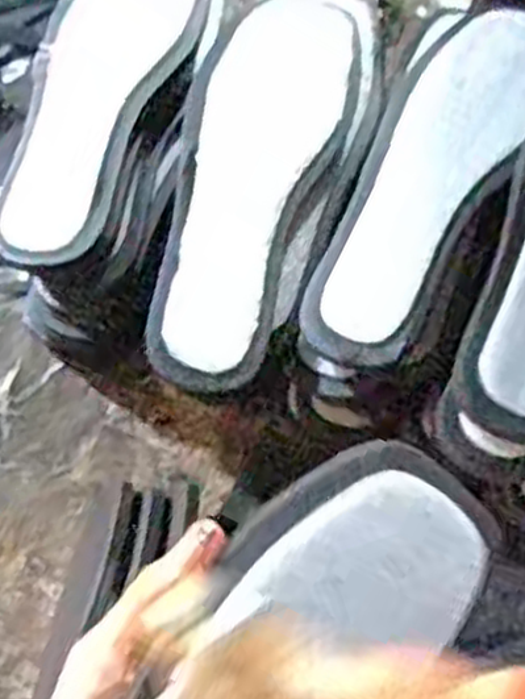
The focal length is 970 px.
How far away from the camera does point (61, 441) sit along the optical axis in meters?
0.660

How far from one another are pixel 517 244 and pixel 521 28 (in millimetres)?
142

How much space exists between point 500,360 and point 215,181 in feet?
0.604

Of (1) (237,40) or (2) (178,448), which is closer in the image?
(1) (237,40)

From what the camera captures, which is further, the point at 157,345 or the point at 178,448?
the point at 178,448

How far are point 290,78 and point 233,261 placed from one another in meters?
0.114

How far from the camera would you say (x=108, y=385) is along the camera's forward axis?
2.218ft

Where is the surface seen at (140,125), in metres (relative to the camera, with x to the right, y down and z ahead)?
(-0.071, -0.128, 0.569)

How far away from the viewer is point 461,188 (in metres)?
0.533

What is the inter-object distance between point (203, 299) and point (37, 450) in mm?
202

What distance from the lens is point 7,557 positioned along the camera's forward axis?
0.621 m

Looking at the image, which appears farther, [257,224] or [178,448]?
[178,448]

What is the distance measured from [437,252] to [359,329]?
6.0 centimetres

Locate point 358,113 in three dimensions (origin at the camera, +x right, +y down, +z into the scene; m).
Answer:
(0.056, -0.136, 0.578)

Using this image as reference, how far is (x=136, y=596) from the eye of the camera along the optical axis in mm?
316

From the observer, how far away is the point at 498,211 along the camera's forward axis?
0.539m

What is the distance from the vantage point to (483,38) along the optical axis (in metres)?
0.570

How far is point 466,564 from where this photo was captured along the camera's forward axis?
34.1 cm

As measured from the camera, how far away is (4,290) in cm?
73.3

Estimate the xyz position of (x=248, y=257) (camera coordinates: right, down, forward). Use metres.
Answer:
(-0.008, -0.050, 0.535)
